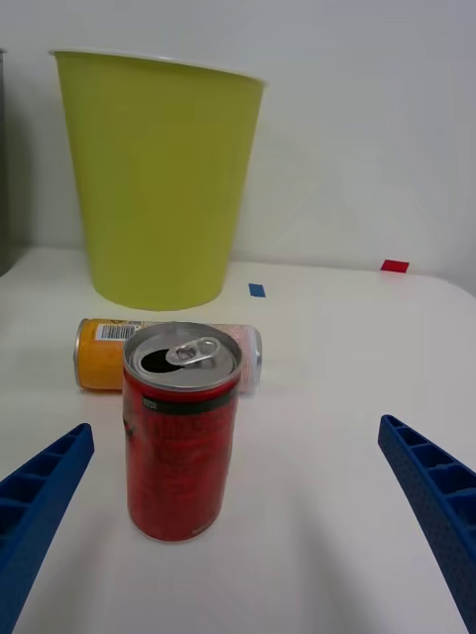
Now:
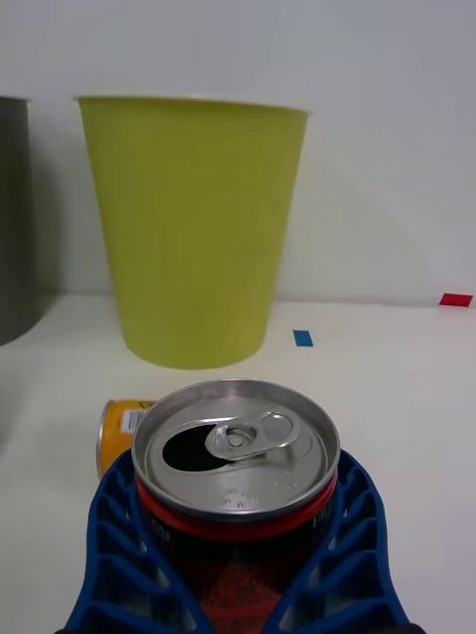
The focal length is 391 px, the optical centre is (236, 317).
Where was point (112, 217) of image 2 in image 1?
[86, 166]
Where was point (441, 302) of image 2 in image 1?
[382, 268]
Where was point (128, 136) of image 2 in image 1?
[103, 91]
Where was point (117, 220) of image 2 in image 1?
[91, 169]
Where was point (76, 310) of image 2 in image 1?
[47, 260]
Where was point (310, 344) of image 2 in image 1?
[263, 295]
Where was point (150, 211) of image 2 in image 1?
[121, 161]
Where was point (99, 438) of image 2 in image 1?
[76, 346]
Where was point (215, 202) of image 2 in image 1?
[180, 156]
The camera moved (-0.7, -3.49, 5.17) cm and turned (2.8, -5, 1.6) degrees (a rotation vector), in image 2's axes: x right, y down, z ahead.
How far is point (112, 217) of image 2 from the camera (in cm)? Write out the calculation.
In image 1: (86, 166)
Lens distortion: small
Without the rotation = (86, 166) rotated by (-2.8, 5, -1.6) degrees = (122, 195)
Shift in y = 195 - 217 = -22 px
Pixels from centre = 195 - 317 = -122 px
Depth = (focal length × move down - pixels from centre × move ahead) / shift = (391 × (-3.49) - (-122) × 5.17) / (-22) = (-1364.59 - (-630.74)) / (-22) = -733.85 / (-22) = 33.4 cm
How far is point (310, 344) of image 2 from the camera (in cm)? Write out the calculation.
In image 1: (263, 295)
Lens distortion: small
Without the rotation = (263, 295) rotated by (-2.8, 5, -1.6) degrees = (297, 313)
Shift in y = 313 - 344 = -31 px
Pixels from centre = 313 - 317 = -4 px
Depth = (focal length × move down - pixels from centre × move ahead) / shift = (391 × (-3.49) - (-4) × 5.17) / (-31) = (-1364.59 - (-20.68)) / (-31) = -1343.91 / (-31) = 43.4 cm
